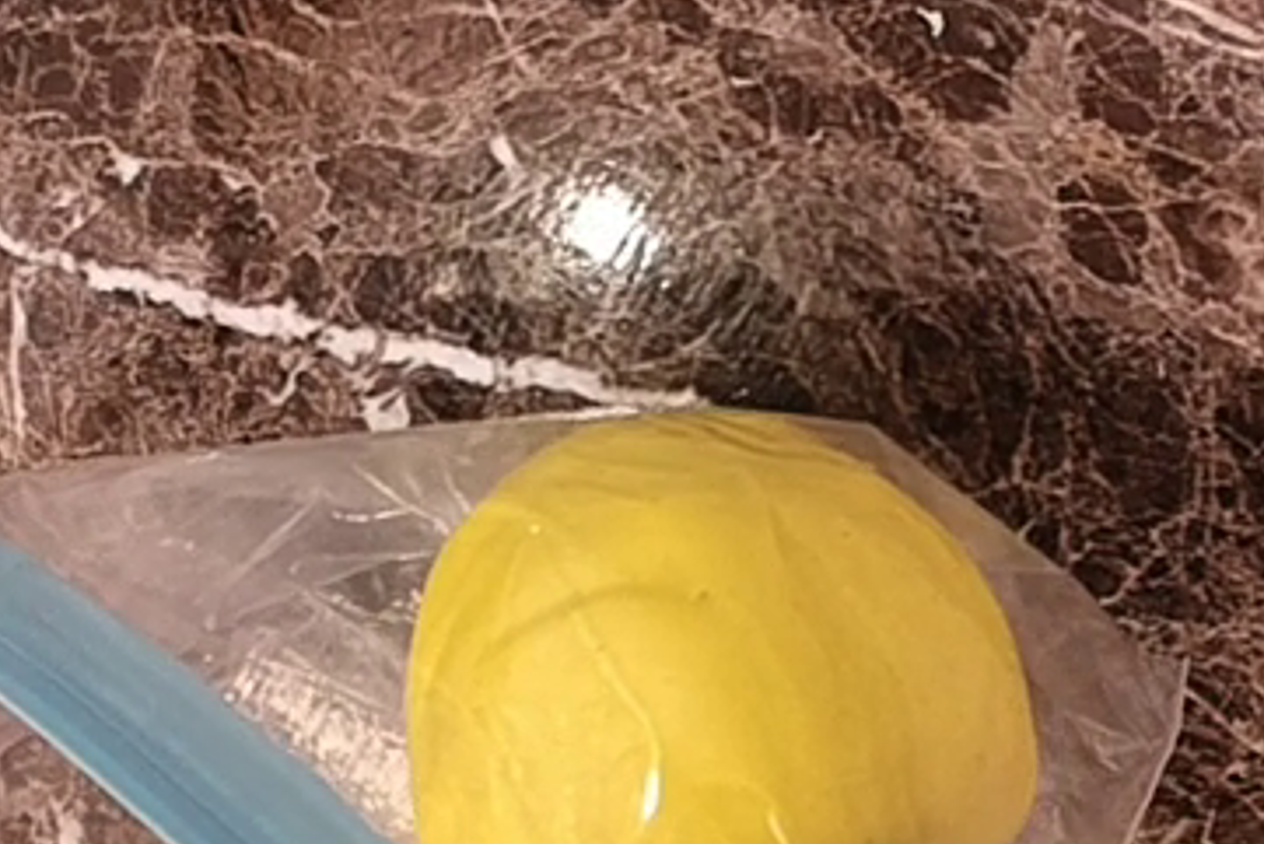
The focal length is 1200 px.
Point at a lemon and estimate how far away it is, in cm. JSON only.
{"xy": [723, 726], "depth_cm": 11.0}
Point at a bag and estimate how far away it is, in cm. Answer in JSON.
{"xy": [61, 824], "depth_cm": 23.2}
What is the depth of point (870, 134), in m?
0.20
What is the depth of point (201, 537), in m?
0.21
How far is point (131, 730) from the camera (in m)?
0.08
